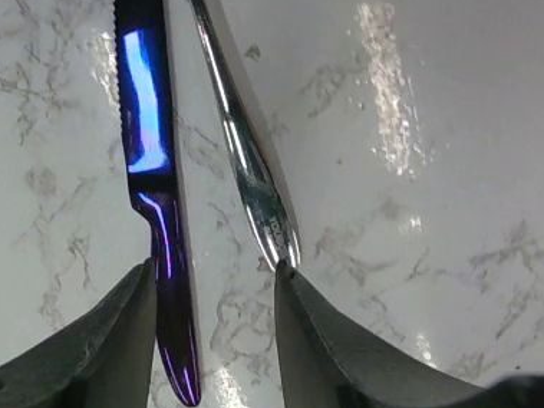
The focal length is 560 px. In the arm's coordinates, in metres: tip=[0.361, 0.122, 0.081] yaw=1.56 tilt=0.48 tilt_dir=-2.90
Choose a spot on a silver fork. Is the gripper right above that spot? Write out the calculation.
Silver fork: pixel (270, 213)
Spot straight below the gripper: (238, 184)
Error right in the image ≈ 0.012 m
Error up in the image ≈ -0.011 m
Image right, in the arm's axes = (cos(yaw), sin(yaw)) = (cos(1.56), sin(1.56)) = (0.011, 1.000)
Image up, in the arm's axes = (-sin(yaw), cos(yaw)) = (-1.000, 0.011)
Move = error right × image right + error up × image up = 0.012 × (0.011, 1.000) + (-0.011) × (-1.000, 0.011) = (0.011, 0.012) m
New position = tip + move = (0.361, 0.122) + (0.011, 0.012) = (0.372, 0.134) m
Distance to move = √(0.011² + 0.012²) = 0.016 m
Lined up (within 0.02 m)? 0.016 < 0.02, so yes
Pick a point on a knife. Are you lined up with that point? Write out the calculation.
Knife: pixel (142, 65)
Spot straight below the gripper: (238, 184)
Error right in the image ≈ -0.033 m
Error up in the image ≈ 0.045 m
Image right, in the arm's axes = (cos(yaw), sin(yaw)) = (cos(1.56), sin(1.56)) = (0.011, 1.000)
Image up, in the arm's axes = (-sin(yaw), cos(yaw)) = (-1.000, 0.011)
Move = error right × image right + error up × image up = -0.033 × (0.011, 1.000) + 0.045 × (-1.000, 0.011) = (-0.045, -0.033) m
New position = tip + move = (0.361, 0.122) + (-0.045, -0.033) = (0.316, 0.089) m
Distance to move = √((-0.045)² + (-0.033)²) = 0.056 m
Lined up (within 0.02 m)? 0.056 ≥ 0.02, so no
